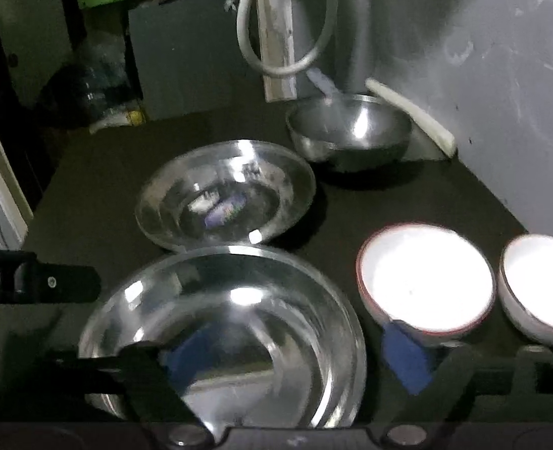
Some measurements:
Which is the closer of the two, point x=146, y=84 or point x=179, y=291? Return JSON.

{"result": "point x=179, y=291"}

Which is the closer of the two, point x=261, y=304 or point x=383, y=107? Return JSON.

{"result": "point x=261, y=304"}

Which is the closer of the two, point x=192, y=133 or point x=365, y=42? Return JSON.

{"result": "point x=192, y=133"}

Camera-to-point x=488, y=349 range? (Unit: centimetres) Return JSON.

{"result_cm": 20.6}

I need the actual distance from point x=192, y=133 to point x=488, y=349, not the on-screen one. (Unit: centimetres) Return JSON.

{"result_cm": 41.6}

